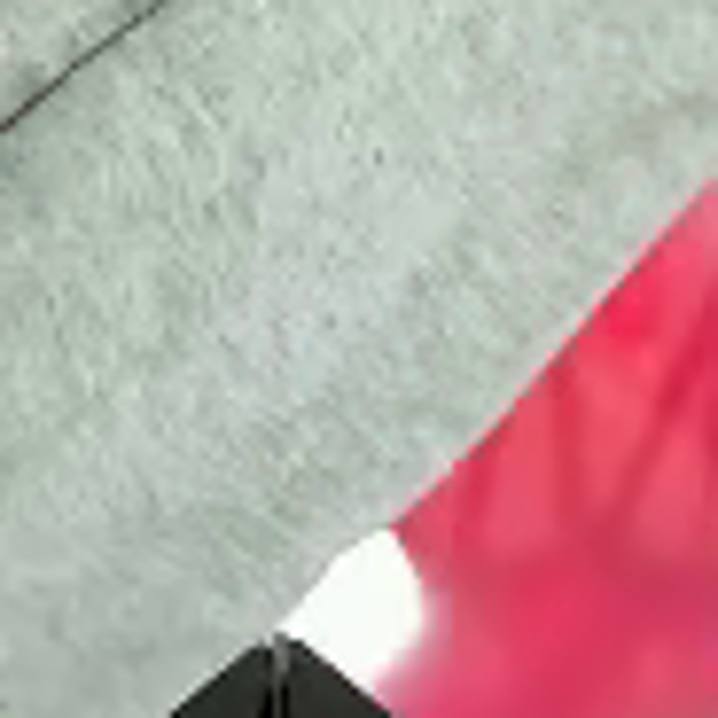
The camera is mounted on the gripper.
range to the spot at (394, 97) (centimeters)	33
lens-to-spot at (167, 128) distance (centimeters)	30
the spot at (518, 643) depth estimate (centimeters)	40
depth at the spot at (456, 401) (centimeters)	36
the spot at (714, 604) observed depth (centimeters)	45
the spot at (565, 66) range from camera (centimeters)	36
